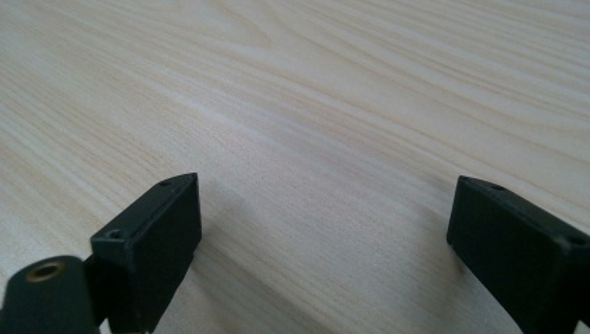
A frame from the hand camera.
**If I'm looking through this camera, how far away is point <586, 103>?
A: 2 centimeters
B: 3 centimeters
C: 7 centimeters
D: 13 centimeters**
D: 13 centimeters

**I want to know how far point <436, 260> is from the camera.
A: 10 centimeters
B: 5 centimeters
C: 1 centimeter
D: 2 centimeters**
A: 10 centimeters

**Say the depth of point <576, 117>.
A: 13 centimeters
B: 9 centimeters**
A: 13 centimeters

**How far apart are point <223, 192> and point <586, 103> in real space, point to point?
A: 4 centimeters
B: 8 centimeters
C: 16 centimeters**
C: 16 centimeters

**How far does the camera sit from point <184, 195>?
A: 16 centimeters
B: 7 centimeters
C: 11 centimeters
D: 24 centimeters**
B: 7 centimeters

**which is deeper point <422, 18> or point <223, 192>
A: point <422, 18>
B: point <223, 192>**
A: point <422, 18>

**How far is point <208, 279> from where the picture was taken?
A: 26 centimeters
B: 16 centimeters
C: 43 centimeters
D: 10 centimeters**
D: 10 centimeters

